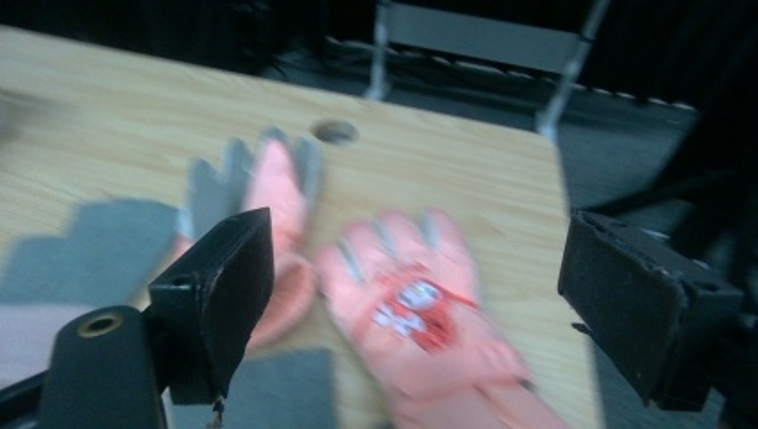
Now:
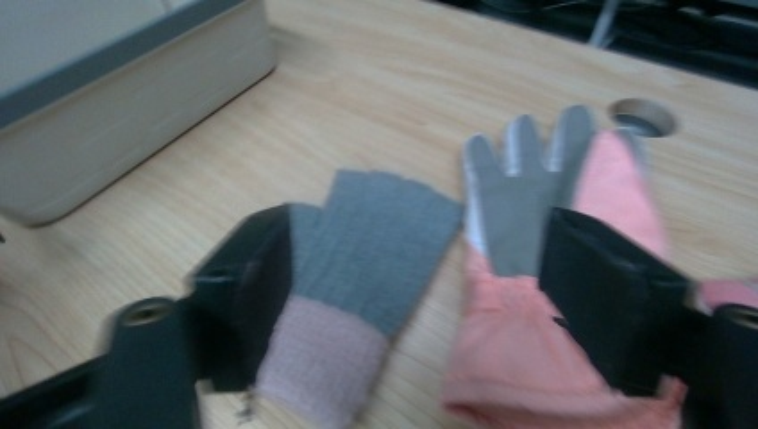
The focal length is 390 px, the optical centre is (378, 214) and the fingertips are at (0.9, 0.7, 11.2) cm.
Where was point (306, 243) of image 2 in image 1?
[45, 267]
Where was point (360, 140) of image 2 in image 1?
[105, 179]
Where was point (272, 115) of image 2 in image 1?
[12, 170]
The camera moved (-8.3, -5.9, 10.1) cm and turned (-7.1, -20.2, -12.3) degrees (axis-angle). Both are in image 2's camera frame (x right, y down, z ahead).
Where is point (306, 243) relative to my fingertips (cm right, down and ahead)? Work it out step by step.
Match in image 1: (45, 267)
Lens distortion: small
With the camera's turn undone = (45, 267) rotated by (7.1, 20.2, 12.3) degrees = (235, 167)
Shift in y = 167 - 243 = -76 px
Pixels from centre = 167 - 214 = -47 px
Depth = (focal length * move down - pixels from centre * move ahead) / shift = (390 * (-5.9) - (-47) * 10.1) / (-76) = (-2301 - (-474.7)) / (-76) = -1826.3 / (-76) = 24.0 cm
Right of the camera = (x - centre x) * depth / focal length = (306 - 378) * 24.0 / 390 = -4.4 cm
Down from the camera = (y - centre y) * depth / focal length = (243 - 214) * 24.0 / 390 = 1.8 cm
From the fingertips = (right, down, depth) - fingertips = (-4.4, 1.8, 24.0) - (0.9, 0.7, 11.2) = (-5.3, 1.1, 12.8) cm
Between the fingers? no
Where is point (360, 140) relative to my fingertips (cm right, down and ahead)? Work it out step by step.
Match in image 1: (105, 179)
Lens distortion: small
With the camera's turn undone = (105, 179) rotated by (7.1, 20.2, 12.3) degrees = (286, 102)
Shift in x = 286 - 360 = -74 px
Pixels from centre = 286 - 378 = -92 px
Depth = (focal length * move right - pixels from centre * move ahead) / shift = (390 * (-8.3) - (-92) * 10.1) / (-74) = (-3237 - (-929.2)) / (-74) = -2307.8 / (-74) = 31.2 cm
Right of the camera = (x - centre x) * depth / focal length = (360 - 378) * 31.2 / 390 = -1.4 cm
Down from the camera = (y - centre y) * depth / focal length = (140 - 214) * 31.2 / 390 = -5.9 cm
From the fingertips = (right, down, depth) - fingertips = (-1.4, -5.9, 31.2) - (0.9, 0.7, 11.2) = (-2.3, -6.6, 20.0) cm
Between the fingers? no
